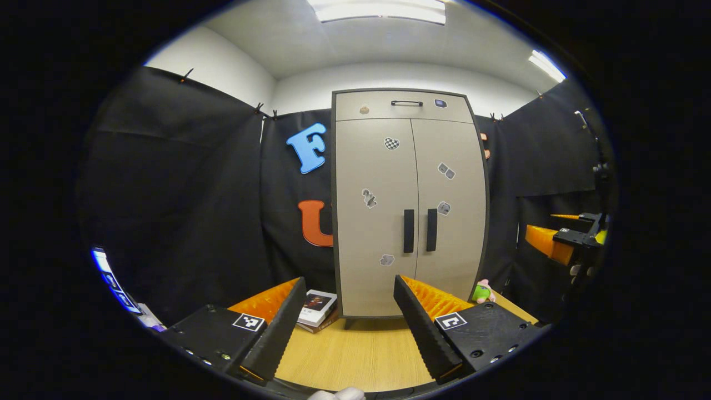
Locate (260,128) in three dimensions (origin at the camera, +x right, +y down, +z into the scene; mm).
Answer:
(-631, -584, 1005)

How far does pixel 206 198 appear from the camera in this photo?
26.00 inches

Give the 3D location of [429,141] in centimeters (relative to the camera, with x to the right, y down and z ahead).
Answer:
(25.3, -22.9, 51.3)

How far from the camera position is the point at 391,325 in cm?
61.4

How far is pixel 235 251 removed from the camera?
2.640 ft

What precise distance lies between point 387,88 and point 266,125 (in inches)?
36.66

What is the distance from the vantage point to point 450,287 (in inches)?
19.75

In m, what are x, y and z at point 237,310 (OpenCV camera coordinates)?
(-0.076, 0.081, 0.078)

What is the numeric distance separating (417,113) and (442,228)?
451 millimetres

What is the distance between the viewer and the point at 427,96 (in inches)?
20.04

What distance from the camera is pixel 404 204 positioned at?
1.713ft

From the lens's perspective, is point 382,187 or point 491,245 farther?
point 491,245

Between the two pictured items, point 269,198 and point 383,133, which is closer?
point 383,133

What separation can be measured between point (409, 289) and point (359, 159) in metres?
0.471

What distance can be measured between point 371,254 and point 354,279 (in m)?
0.119

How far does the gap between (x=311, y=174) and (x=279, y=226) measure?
0.433 m

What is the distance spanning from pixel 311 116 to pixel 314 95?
0.590m

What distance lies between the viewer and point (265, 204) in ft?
3.521

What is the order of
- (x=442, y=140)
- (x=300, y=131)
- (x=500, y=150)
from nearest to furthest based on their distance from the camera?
(x=442, y=140) → (x=500, y=150) → (x=300, y=131)

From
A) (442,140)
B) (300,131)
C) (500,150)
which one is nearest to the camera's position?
(442,140)

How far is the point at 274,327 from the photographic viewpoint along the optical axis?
0.228ft

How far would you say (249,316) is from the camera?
0.070 metres

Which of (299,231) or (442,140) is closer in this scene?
(442,140)
